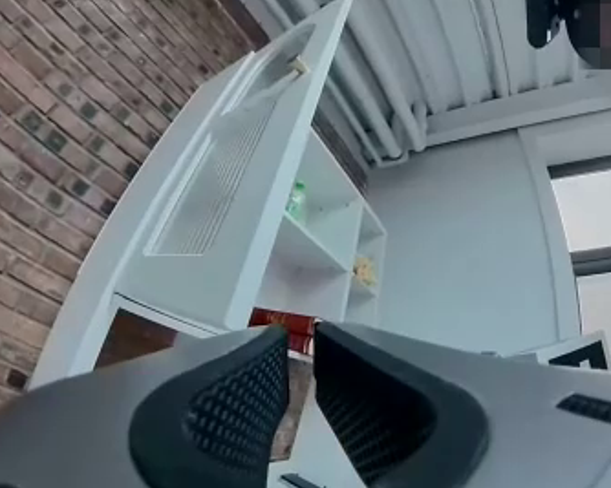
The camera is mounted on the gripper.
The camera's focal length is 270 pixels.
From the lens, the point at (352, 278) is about 102 centimetres away.
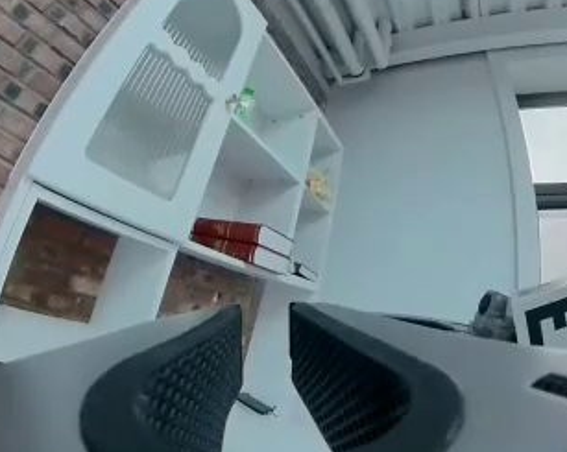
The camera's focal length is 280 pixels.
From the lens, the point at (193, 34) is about 47 centimetres away.
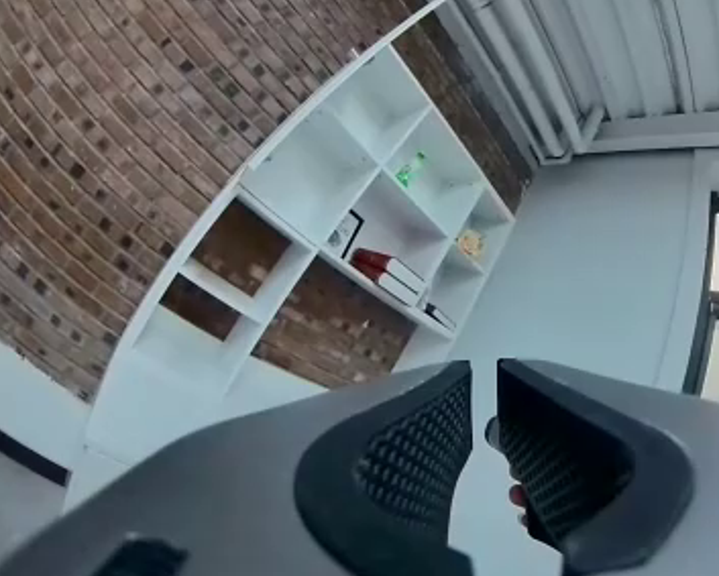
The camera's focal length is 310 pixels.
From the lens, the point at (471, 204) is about 116 centimetres away.
